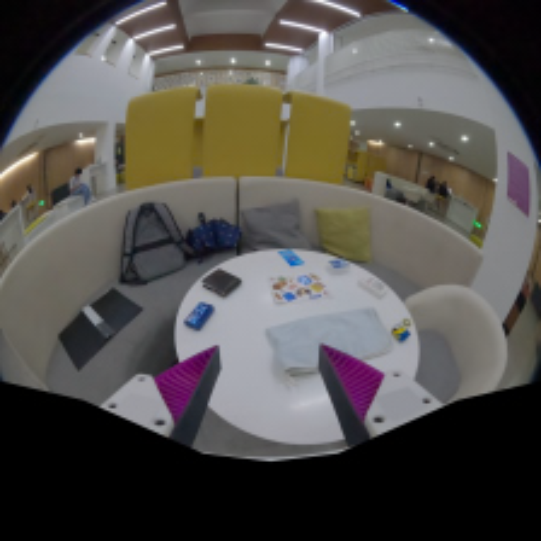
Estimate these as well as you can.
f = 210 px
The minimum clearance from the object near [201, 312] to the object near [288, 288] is 206 mm.
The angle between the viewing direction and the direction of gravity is 56 deg.
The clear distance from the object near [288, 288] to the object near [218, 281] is 110 mm.
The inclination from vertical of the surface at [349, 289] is 90 deg.
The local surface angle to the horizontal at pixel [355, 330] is 3 deg.
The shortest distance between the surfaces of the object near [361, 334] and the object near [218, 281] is 187 mm.
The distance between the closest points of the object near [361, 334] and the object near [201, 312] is 168 mm.
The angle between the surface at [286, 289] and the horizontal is 1 deg.
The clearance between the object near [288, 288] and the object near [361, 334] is 92 mm.
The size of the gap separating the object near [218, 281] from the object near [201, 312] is 71 mm.
